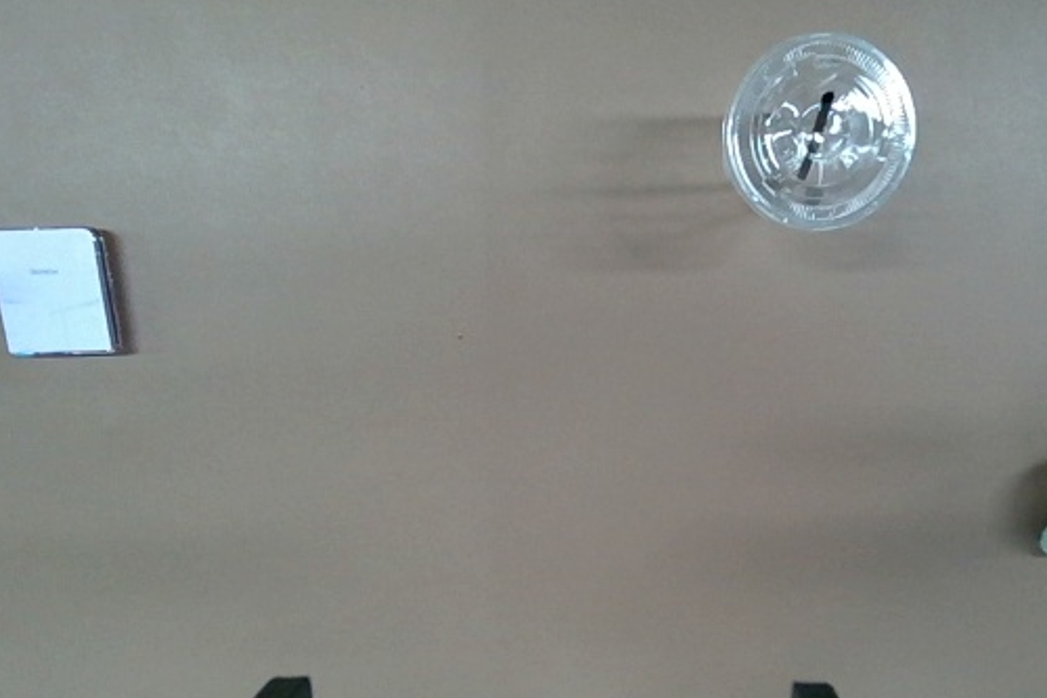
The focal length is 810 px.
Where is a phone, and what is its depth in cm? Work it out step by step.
Position in the image: (55, 292)
Opposite edges: (45, 228), (67, 354)
Apparent size = √((67 − 45)² + (354 − 228)²) = 128 px
True size ≈ 8.5 cm
Depth = focal length × true size / apparent size = 810 × 8.5 / 128 = 53.8 cm
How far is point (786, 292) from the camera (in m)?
0.574
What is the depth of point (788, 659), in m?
0.632
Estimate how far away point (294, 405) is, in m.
0.583
